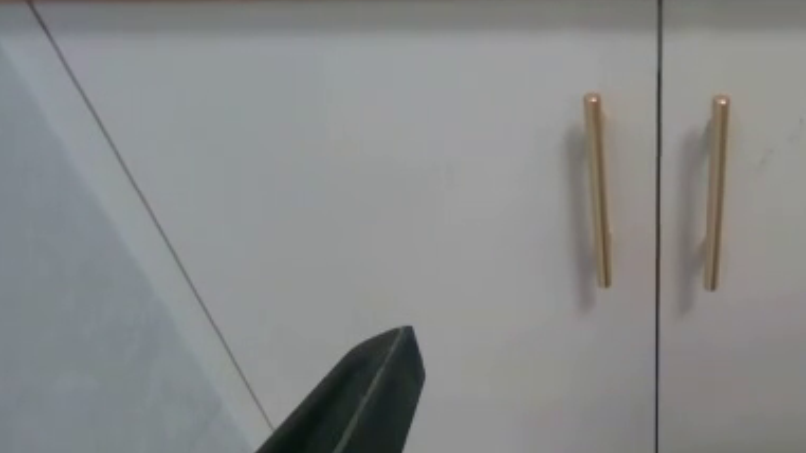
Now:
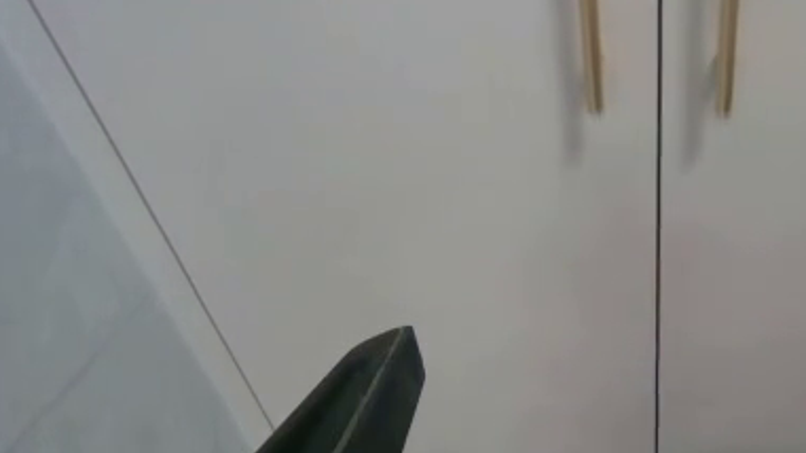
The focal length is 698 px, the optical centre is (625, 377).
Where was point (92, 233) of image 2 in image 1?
[170, 358]
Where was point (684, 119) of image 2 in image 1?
[678, 281]
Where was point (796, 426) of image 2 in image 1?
out of view
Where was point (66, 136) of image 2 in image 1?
[152, 281]
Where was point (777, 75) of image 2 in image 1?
[756, 251]
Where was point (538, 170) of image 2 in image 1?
[554, 314]
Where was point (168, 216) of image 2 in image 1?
[234, 341]
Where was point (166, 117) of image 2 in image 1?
[238, 270]
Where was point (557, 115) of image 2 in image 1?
[571, 276]
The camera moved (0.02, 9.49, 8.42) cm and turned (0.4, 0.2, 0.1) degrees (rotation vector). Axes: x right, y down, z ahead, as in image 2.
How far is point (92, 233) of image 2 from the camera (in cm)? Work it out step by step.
Same point in image 1: (170, 358)
Lens distortion: small
Corrected for the turn = (170, 358) rotated by (-0.4, -0.2, -0.1) degrees = (167, 364)
Shift in y = 364 - 233 = 131 px
Pixels from centre = 364 - 377 = -13 px
Depth = (focal length × move down - pixels from centre × move ahead) / shift = (698 × 9.49 - (-13) × 8.42) / 131 = (6624.02 - (-109.46)) / 131 = 6733.48 / 131 = 51.4 cm
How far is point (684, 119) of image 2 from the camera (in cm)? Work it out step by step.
Same point in image 1: (678, 281)
Lens distortion: small
Corrected for the turn = (678, 281) rotated by (-0.4, -0.2, -0.1) degrees = (675, 286)
Shift in y = 286 - 119 = 167 px
Pixels from centre = 286 - 377 = -91 px
Depth = (focal length × move down - pixels from centre × move ahead) / shift = (698 × 9.49 - (-91) × 8.42) / 167 = (6624.02 - (-766.22)) / 167 = 7390.24 / 167 = 44.3 cm
